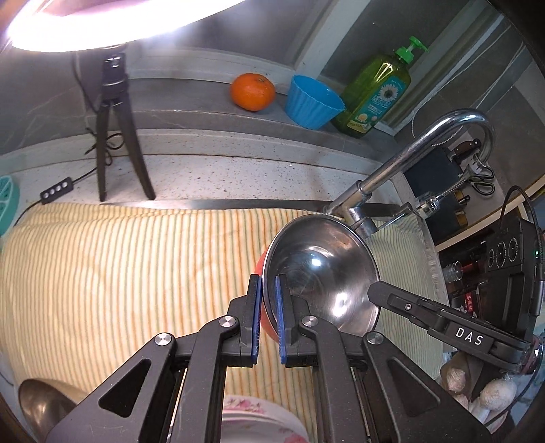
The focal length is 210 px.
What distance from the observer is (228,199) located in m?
0.33

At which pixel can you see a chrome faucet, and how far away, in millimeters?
(408, 153), 225 millimeters

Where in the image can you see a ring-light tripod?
(129, 134)

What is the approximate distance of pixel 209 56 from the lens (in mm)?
279

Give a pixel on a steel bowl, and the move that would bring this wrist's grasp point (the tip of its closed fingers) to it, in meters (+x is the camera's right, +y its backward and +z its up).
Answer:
(320, 269), offset (0.048, -0.057, -0.006)

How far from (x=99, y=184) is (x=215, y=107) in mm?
215

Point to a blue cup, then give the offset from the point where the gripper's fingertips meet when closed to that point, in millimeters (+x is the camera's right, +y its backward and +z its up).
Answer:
[312,102], offset (71, -167, 238)

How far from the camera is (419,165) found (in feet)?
1.74

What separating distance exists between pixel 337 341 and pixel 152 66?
449 millimetres

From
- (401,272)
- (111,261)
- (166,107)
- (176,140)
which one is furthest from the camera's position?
(401,272)

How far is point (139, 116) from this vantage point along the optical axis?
24.3cm

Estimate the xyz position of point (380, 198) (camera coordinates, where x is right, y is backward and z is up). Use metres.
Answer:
(0.301, -0.509, 0.074)

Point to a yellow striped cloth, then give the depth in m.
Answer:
(136, 266), 0.204 m

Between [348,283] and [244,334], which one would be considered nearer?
[244,334]

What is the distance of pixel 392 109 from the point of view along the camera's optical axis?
1.708 ft

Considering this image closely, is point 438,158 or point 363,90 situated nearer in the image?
point 363,90

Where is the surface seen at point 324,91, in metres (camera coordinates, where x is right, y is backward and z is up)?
(0.113, -0.351, 0.272)

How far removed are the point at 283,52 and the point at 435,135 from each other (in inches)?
12.70

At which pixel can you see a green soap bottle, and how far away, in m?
(378,92), 0.301 m

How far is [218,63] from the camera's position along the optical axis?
11.67 inches

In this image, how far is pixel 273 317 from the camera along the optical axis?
0.12 m

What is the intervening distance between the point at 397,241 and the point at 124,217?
508 millimetres

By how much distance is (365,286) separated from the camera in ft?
0.55
